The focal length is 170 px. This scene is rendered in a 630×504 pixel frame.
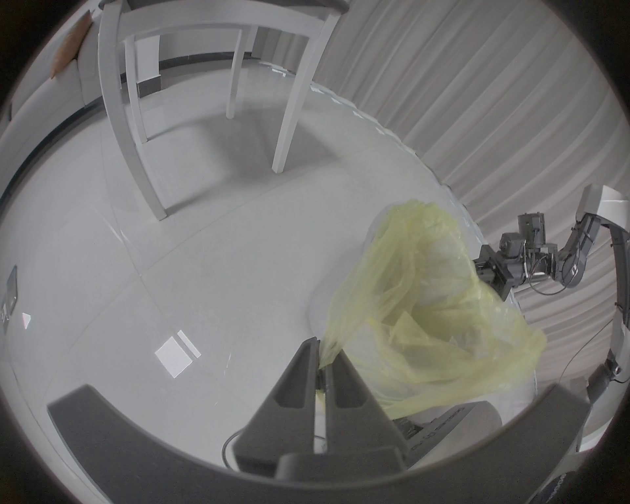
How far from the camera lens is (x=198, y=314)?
0.262 meters

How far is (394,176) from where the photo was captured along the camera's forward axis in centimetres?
74.6

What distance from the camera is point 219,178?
1.287 feet

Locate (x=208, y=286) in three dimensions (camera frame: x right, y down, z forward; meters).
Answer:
(-0.204, 0.063, 0.290)

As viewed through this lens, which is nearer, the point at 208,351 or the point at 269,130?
the point at 208,351

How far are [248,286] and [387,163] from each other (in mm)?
864

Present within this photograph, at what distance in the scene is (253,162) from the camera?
0.457m

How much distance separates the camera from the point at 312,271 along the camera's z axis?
0.384m

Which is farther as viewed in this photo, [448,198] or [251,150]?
[448,198]

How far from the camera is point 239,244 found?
1.135ft

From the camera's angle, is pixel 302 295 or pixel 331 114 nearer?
pixel 302 295

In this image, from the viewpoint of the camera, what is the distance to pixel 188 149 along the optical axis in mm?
392

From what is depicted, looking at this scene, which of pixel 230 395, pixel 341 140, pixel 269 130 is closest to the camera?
pixel 230 395

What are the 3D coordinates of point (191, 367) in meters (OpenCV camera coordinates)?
(-0.215, 0.200, 0.218)

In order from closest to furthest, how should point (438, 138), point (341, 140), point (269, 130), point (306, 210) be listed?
point (306, 210) → point (269, 130) → point (341, 140) → point (438, 138)

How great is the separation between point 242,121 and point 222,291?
646 millimetres

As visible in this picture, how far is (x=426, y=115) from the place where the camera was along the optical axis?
0.784 m

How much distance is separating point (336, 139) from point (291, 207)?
51.7 centimetres

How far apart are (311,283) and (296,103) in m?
0.402

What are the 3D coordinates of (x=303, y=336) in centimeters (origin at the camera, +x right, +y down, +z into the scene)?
(-2.3, 16.6, 31.7)

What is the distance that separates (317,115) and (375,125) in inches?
22.21

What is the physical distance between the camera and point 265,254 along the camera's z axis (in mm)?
360

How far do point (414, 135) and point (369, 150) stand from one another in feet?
1.689
